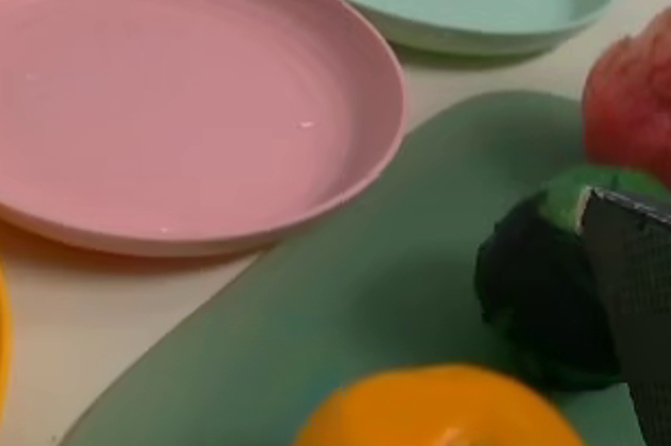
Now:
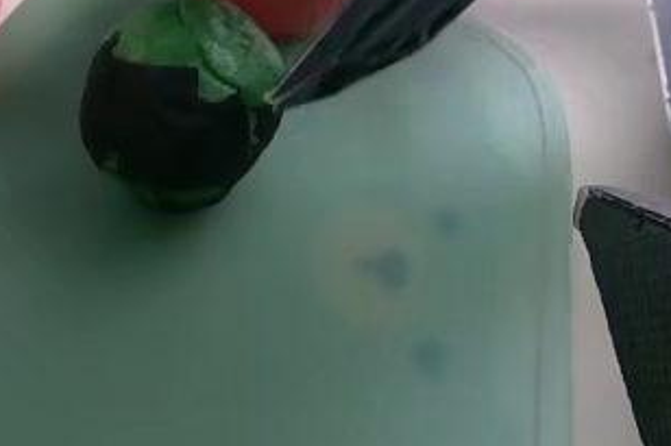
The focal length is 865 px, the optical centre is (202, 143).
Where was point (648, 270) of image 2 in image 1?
on the gripper
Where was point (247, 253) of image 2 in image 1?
out of view
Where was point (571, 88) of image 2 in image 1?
out of view
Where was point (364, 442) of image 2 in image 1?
out of view
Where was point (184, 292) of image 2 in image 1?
out of view
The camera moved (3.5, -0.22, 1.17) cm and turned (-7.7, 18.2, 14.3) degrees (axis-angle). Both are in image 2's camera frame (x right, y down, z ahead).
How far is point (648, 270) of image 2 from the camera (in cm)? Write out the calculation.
In image 1: it moves with the camera, so can't triangulate
Depth by eye ≈ 8.6 cm
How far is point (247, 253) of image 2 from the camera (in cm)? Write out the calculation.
In image 1: out of view, so can't triangulate
Depth by eye ≈ 25.3 cm
